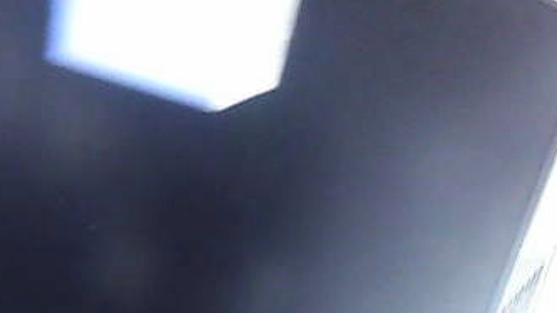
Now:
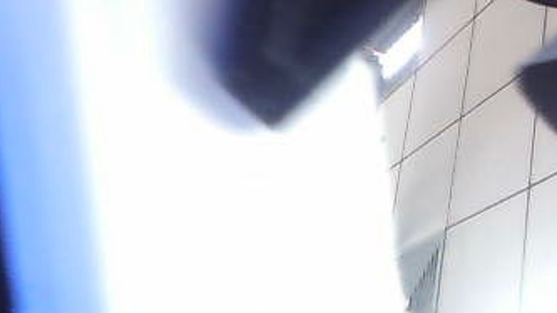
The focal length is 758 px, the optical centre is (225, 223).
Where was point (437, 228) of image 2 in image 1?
[548, 242]
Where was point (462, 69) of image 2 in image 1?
out of view
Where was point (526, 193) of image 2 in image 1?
out of view
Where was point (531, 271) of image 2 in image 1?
out of view
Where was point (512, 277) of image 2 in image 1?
out of view
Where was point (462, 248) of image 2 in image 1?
out of view
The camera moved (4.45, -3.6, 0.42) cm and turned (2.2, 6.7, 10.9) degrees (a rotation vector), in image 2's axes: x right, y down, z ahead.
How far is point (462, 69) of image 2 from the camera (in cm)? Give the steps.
In image 1: out of view, so can't triangulate
Depth ≈ 341.3 cm
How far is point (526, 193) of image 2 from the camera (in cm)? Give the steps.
In image 1: out of view, so can't triangulate
Depth ≈ 268.5 cm
